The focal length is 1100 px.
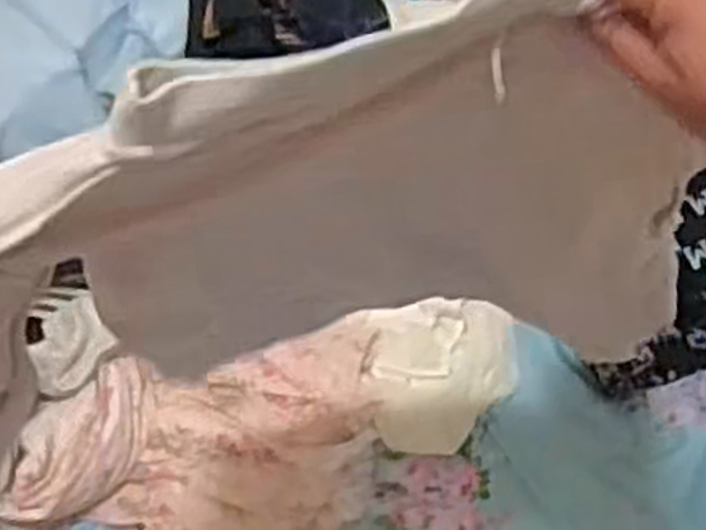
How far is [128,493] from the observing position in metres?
0.935

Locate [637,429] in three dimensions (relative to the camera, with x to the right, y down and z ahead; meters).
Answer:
(0.248, 0.143, 0.942)

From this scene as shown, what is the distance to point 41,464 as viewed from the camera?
89.0cm

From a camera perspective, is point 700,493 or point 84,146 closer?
point 84,146

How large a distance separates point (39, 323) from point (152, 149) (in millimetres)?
652

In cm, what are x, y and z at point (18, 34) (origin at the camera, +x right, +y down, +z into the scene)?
(-27.4, -18.9, 92.1)

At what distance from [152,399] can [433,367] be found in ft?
0.819

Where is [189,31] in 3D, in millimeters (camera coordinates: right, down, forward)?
(-134, -191, 916)

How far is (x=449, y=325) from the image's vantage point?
100.4cm

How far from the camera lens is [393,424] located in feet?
3.163

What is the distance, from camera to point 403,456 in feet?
3.129

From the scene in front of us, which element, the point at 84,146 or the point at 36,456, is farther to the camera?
the point at 36,456

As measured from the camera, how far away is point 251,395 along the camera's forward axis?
38.04 inches

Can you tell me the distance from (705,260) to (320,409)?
0.351 m

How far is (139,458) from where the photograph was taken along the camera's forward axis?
0.935m

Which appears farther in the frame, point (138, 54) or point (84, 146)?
point (138, 54)

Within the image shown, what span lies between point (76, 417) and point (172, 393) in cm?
8.8

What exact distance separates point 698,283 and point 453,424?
0.798 feet

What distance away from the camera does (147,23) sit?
2.956 ft

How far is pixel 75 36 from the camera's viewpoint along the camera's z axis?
2.988 ft

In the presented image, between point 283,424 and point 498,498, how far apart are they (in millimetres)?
197
